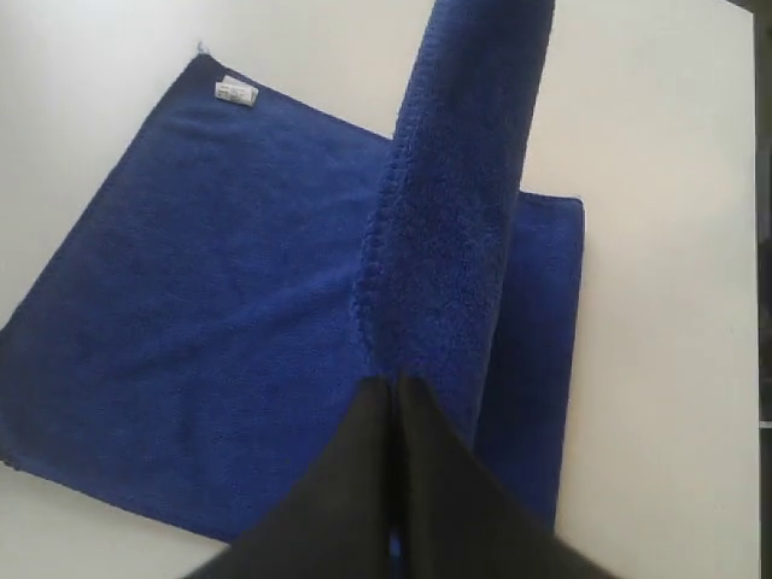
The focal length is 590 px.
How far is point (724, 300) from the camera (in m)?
0.443
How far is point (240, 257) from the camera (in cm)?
35.9
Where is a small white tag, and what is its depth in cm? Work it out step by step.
Location: (243, 95)
Edge pixels: (215, 91), (256, 97)
Size in pixels = sqrt((256 - 215)^2 + (97 - 91)^2) = 41 px
Real size ≈ 2.7 cm
Distance from the camera = focal length * real size / size in pixels = 590 * 2.7 / 41 = 38.9 cm
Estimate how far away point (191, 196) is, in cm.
36.6
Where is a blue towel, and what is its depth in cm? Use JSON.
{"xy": [215, 284], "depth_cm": 34.8}
